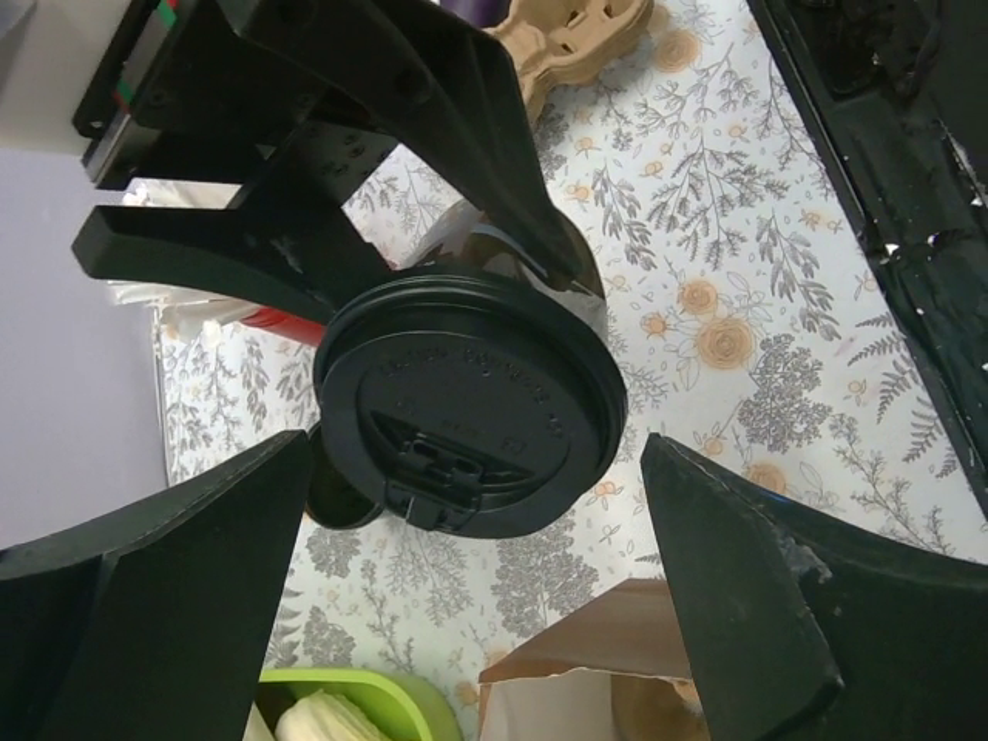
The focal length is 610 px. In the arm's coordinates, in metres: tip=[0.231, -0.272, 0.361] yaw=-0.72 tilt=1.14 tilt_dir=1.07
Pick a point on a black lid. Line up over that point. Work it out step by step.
Black lid: pixel (474, 402)
Where the gripper would land: (504, 455)
Gap right in the picture ~ -0.003 m
Gap up in the picture ~ 0.012 m
Picture right, in the arm's axes = (cos(yaw), sin(yaw)) = (cos(-0.72), sin(-0.72)) = (0.752, -0.659)
Picture up, in the arm's axes = (-sin(yaw), cos(yaw)) = (0.659, 0.752)
Move = gap right * picture right + gap up * picture up = -0.003 * (0.752, -0.659) + 0.012 * (0.659, 0.752) = (0.006, 0.011) m
Goal = tip + move = (0.231, -0.272) + (0.006, 0.011) = (0.237, -0.261) m
Length of the move = sqrt(0.006**2 + 0.011**2) = 0.013 m
Lined up before the move (within 0.02 m)? 0.013 < 0.02, so yes
